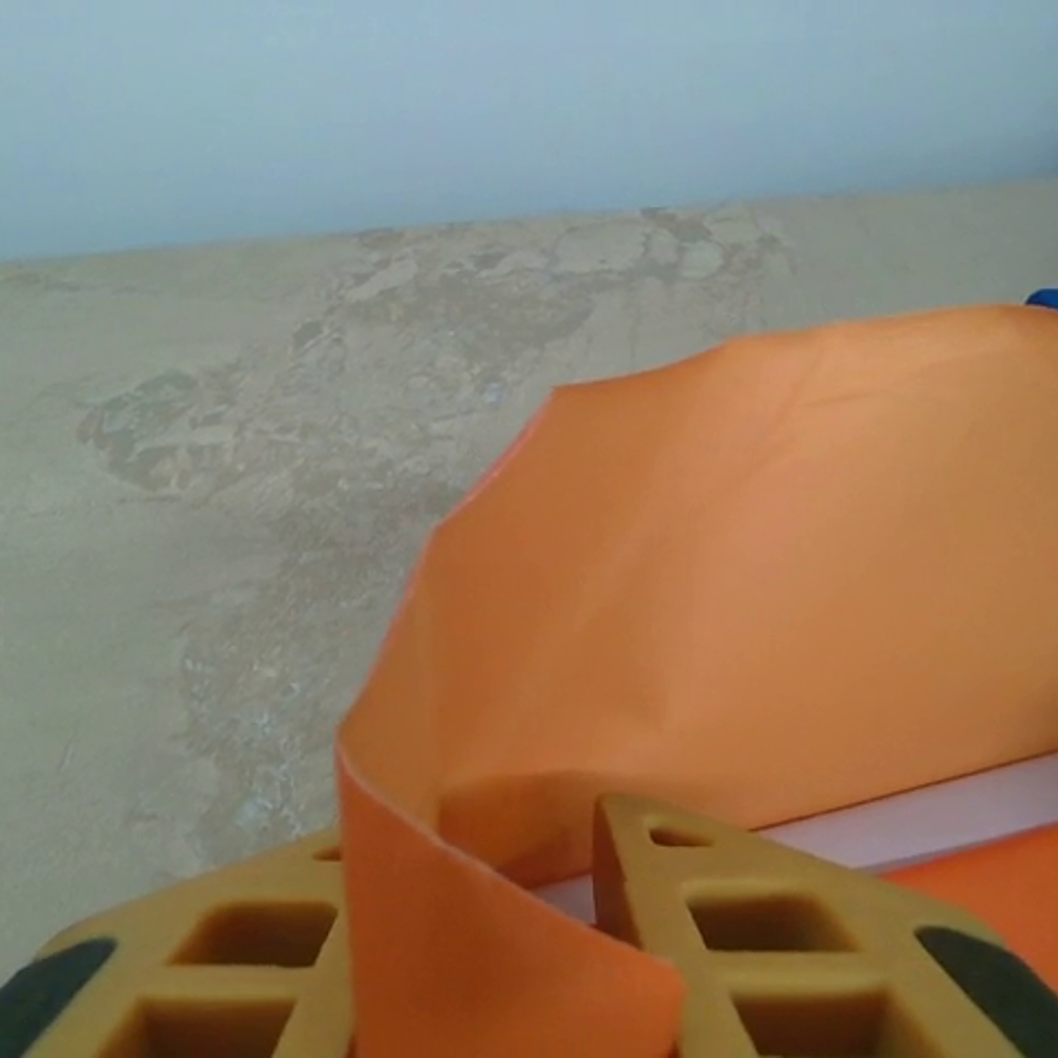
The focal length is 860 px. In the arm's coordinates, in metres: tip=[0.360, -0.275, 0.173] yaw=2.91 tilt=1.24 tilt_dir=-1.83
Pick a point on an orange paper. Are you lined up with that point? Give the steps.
Orange paper: pixel (776, 578)
Going straight down, the gripper lands: below the picture
Offset right in the picture ≈ 0.027 m
Offset up in the picture ≈ 0.021 m
Picture right, in the arm's axes = (cos(yaw), sin(yaw)) = (cos(2.91), sin(2.91)) = (-0.973, 0.230)
Picture up, in the arm's axes = (-sin(yaw), cos(yaw)) = (-0.230, -0.973)
Move = offset right · picture right + offset up · picture up = 0.027 · (-0.973, 0.230) + 0.021 · (-0.230, -0.973) = (-0.031, -0.014) m
New position = tip + move = (0.360, -0.275) + (-0.031, -0.014) = (0.329, -0.289) m
Distance to move = √((-0.031)² + (-0.014)²) = 0.034 m
Lined up (within 0.02 m)? 0.034 ≥ 0.02, so no
